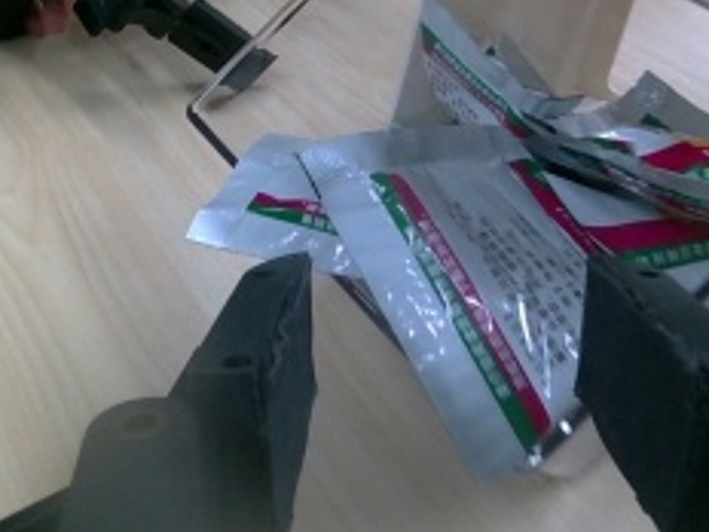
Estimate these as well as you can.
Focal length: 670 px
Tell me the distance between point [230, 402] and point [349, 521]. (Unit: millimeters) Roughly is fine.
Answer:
About 127 millimeters, straight-line.
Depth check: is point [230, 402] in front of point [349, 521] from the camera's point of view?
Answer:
yes
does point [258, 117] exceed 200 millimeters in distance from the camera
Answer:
yes
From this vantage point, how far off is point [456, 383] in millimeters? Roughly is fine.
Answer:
I'd say 121 millimeters.
